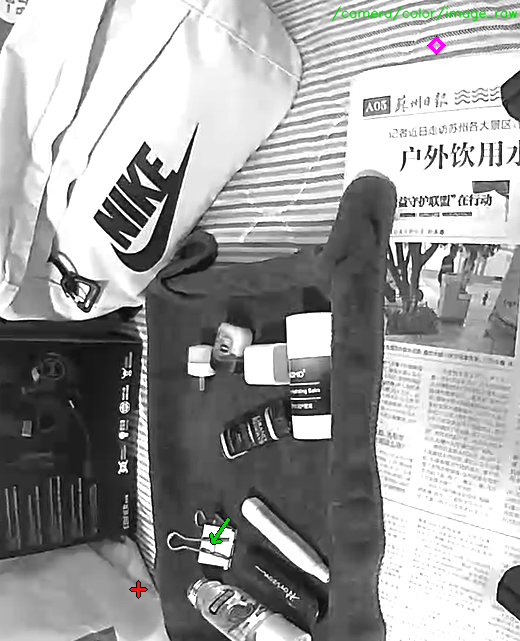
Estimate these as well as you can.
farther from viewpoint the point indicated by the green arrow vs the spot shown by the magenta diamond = the point indicated by the green arrow
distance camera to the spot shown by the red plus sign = 482 mm
